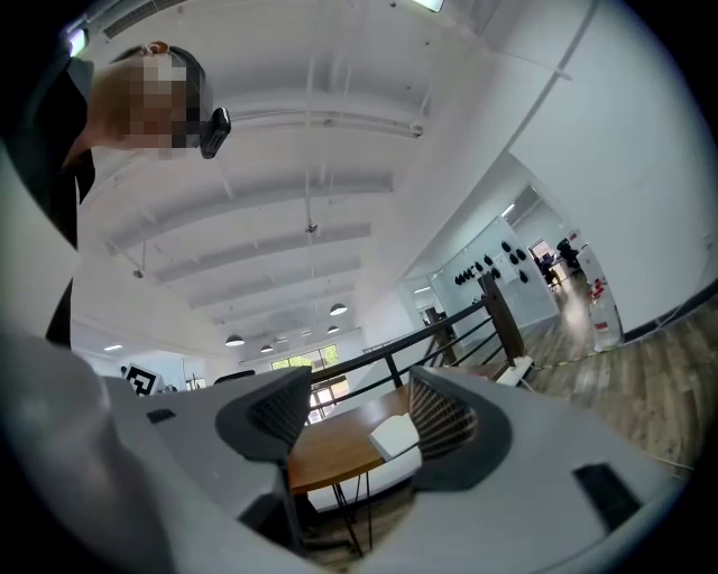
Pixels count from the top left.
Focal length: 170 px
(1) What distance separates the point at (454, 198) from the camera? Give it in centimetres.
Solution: 194.0 centimetres
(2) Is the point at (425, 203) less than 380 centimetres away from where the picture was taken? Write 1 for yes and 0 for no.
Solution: 1
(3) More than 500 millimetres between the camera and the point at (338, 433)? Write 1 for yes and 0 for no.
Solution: 1
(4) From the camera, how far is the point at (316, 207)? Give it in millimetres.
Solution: 3041 millimetres
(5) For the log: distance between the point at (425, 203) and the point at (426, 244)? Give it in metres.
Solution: 0.680 metres
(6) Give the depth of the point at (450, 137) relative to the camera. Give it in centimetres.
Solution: 162.5 centimetres
